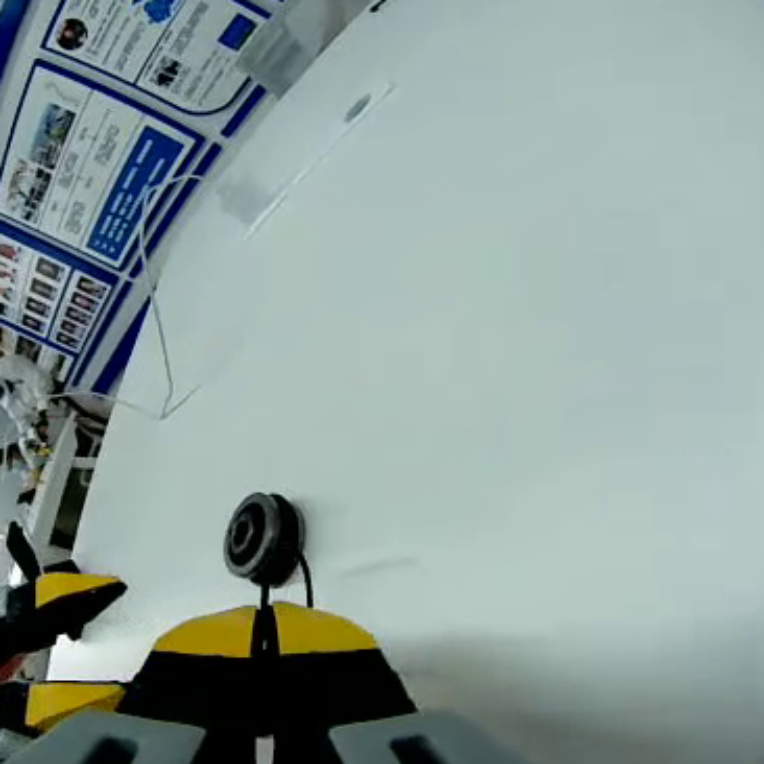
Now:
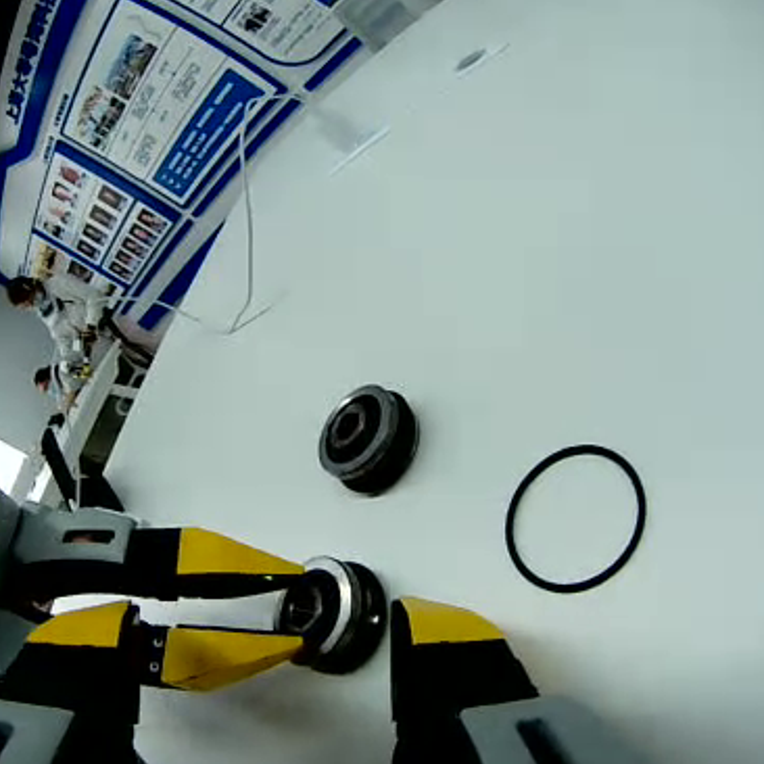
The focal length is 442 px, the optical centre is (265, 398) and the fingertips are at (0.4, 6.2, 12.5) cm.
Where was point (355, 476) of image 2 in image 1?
[251, 577]
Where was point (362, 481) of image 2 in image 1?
[258, 579]
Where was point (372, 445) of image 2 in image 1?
[261, 548]
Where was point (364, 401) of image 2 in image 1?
[251, 509]
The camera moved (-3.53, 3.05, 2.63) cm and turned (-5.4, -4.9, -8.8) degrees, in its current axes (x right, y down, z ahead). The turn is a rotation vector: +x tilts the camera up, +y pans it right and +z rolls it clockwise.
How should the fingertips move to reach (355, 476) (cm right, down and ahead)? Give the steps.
Same point in image 1: (251, 577)
Lens distortion: small
Corrected for the turn = (251, 577) rotated by (5.4, 4.9, 8.8) degrees = (265, 529)
Shift in x = 265 - 355 = -90 px
Pixels from centre = 265 - 265 = 0 px
Depth = (focal length * move right - pixels from centre * move ahead) / shift = (442 * (-3.53) - 0 * 2.63) / (-90) = (-1560.26 - 0) / (-90) = -1560.26 / (-90) = 17.3 cm
Right of the camera ≈ 3.6 cm
Down from the camera ≈ 3.2 cm
From the fingertips = (right, down, depth) - fingertips = (3.6, 3.2, 17.3) - (0.4, 6.2, 12.5) = (3.2, -3.0, 4.8) cm
Between the fingers? no
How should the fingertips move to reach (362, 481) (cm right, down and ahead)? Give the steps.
Same point in image 1: (258, 579)
Lens distortion: small
Corrected for the turn = (258, 579) rotated by (5.4, 4.9, 8.8) degrees = (272, 532)
Shift in x = 272 - 362 = -90 px
Pixels from centre = 272 - 265 = 7 px
Depth = (focal length * move right - pixels from centre * move ahead) / shift = (442 * (-3.53) - 7 * 2.63) / (-90) = (-1560.26 - 18.41) / (-90) = -1578.67 / (-90) = 17.5 cm
Right of the camera ≈ 4.0 cm
Down from the camera ≈ 3.4 cm
From the fingertips = (right, down, depth) - fingertips = (4.0, 3.4, 17.5) - (0.4, 6.2, 12.5) = (3.6, -2.8, 5.0) cm
Between the fingers? no
